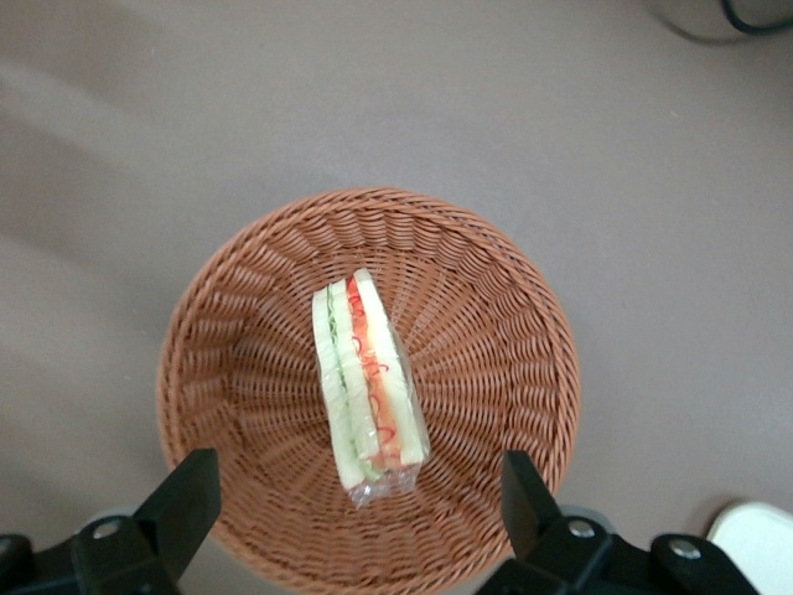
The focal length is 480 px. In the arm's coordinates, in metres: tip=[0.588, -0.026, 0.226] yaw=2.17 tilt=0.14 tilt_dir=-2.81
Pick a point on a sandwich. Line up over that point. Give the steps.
Sandwich: pixel (367, 378)
Going straight down, the gripper lands at: (370, 389)
Offset right in the image: about -0.002 m
Offset up in the image: about 0.005 m
Image right, in the arm's axes = (cos(yaw), sin(yaw)) = (cos(2.17), sin(2.17)) = (-0.564, 0.826)
Image up, in the arm's axes = (-sin(yaw), cos(yaw)) = (-0.826, -0.564)
Move = offset right * image right + offset up * image up = -0.002 * (-0.564, 0.826) + 0.005 * (-0.826, -0.564) = (-0.003, -0.004) m
Target = tip + move = (0.588, -0.026) + (-0.003, -0.004) = (0.585, -0.030) m
Length of the move = sqrt((-0.003)^2 + (-0.004)^2) = 0.005 m
Lined up before the move (within 0.02 m)? 0.005 < 0.02, so yes
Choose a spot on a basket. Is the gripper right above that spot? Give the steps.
Basket: pixel (496, 322)
Going straight down, the gripper lands at: (370, 389)
Offset right in the image: about 0.097 m
Offset up in the image: about 0.031 m
Image right, in the arm's axes = (cos(yaw), sin(yaw)) = (cos(2.17), sin(2.17)) = (-0.564, 0.826)
Image up, in the arm's axes = (-sin(yaw), cos(yaw)) = (-0.826, -0.564)
Move = offset right * image right + offset up * image up = 0.097 * (-0.564, 0.826) + 0.031 * (-0.826, -0.564) = (-0.080, 0.063) m
Target = tip + move = (0.588, -0.026) + (-0.080, 0.063) = (0.508, 0.037) m
Length of the move = sqrt((-0.080)^2 + 0.063^2) = 0.102 m
Lined up (within 0.02 m)? 0.102 >= 0.02, so no
